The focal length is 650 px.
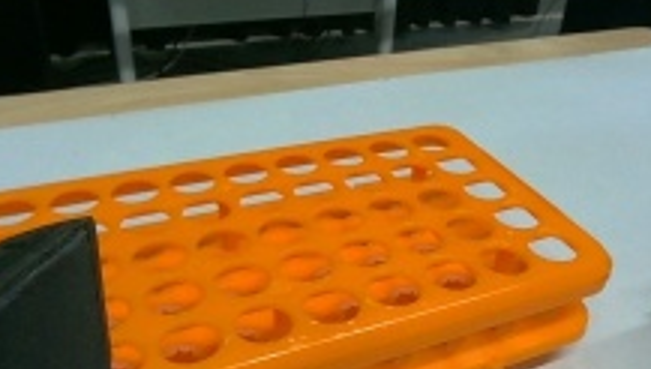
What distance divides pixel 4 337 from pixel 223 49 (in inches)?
89.81

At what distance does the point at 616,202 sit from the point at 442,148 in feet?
0.40

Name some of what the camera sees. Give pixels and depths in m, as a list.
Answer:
- orange rack (298,262): 0.229 m

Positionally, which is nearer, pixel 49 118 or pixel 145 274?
pixel 145 274

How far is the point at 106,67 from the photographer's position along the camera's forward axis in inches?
83.95

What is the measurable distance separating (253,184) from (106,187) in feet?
0.19

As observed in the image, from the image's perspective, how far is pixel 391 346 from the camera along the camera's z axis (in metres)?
0.20

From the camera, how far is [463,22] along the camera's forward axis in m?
2.64

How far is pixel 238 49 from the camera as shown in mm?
2286

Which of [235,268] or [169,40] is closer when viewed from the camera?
[235,268]

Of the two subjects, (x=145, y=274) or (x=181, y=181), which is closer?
(x=145, y=274)

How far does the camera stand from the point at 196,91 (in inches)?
20.31

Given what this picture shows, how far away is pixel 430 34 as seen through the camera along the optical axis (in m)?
2.54

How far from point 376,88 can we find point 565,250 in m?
0.26

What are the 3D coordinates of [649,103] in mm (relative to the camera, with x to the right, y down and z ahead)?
(248, -62, 488)

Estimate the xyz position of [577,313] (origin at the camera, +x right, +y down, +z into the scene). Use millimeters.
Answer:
(95, 49, 239)

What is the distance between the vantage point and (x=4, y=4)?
1586 mm

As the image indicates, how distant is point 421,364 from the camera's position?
21.5 centimetres
